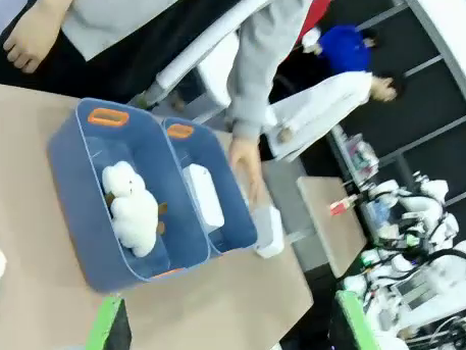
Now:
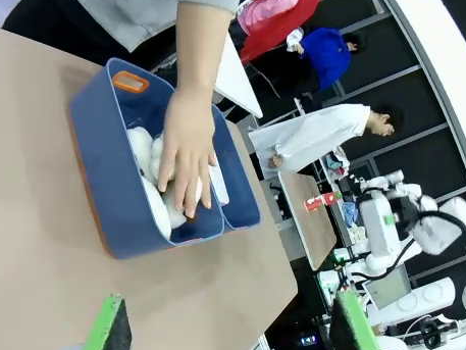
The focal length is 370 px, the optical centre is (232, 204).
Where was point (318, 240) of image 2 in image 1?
[344, 244]
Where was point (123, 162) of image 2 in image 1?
[94, 203]
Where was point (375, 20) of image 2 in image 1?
[393, 13]
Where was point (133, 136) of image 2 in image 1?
[110, 172]
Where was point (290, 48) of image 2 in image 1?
[306, 49]
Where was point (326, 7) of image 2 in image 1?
[340, 5]
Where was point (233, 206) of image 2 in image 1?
[228, 226]
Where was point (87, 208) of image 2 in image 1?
[68, 246]
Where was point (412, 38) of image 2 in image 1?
[430, 28]
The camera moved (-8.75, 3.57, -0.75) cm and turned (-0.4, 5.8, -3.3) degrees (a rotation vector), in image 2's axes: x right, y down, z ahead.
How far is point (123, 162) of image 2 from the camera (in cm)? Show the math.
Match in image 1: (94, 203)
Lens distortion: too large to triangulate
Depth by eye ≈ 43.9 cm
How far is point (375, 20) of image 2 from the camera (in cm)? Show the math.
Match in image 1: (393, 13)
Lens distortion: too large to triangulate
Depth by eye ≈ 422.2 cm
